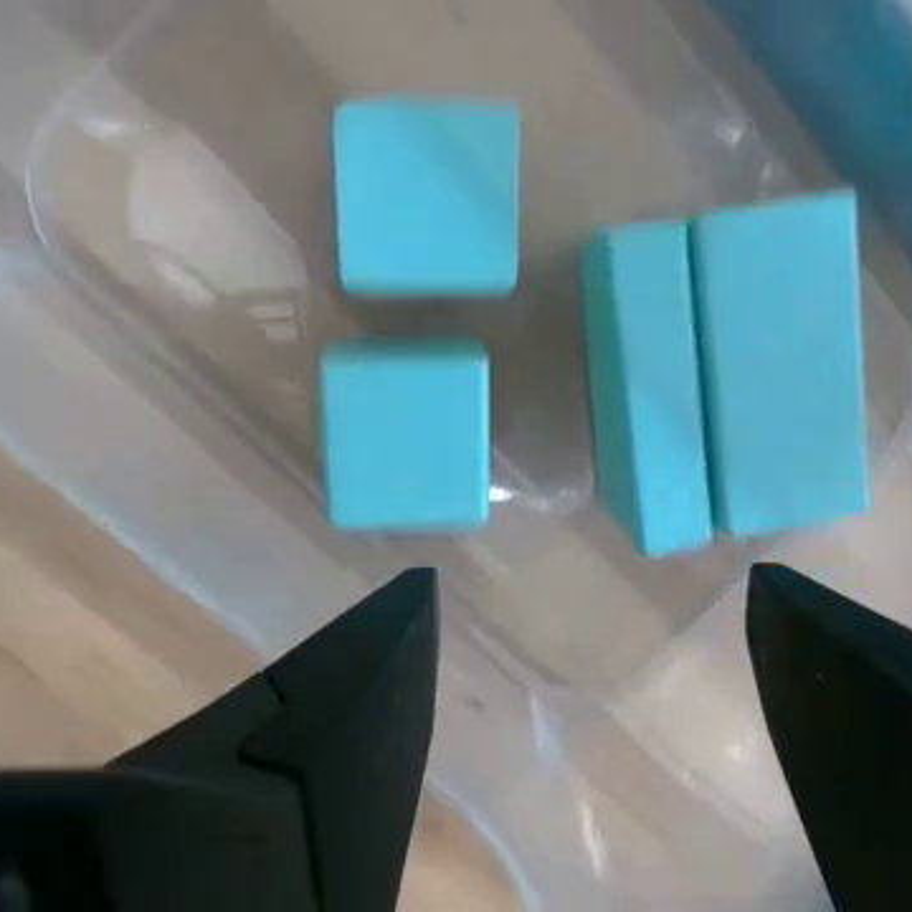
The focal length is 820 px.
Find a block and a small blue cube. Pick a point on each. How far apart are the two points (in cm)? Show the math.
Block: pixel (426, 150), depth: about 13.2 cm
Small blue cube: pixel (404, 388), depth: about 14.3 cm
Offset in the image plane: about 3.8 cm
Depth offset = 14.3 - 13.2 = 1.1 cm
Straight-line distance = sqrt(offset in the image plane^2 + depth offset^2) = sqrt(3.8^2 + 1.1^2) = 4.0 cm
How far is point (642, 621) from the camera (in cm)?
21.0
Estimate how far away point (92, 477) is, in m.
0.18
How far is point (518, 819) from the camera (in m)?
0.22
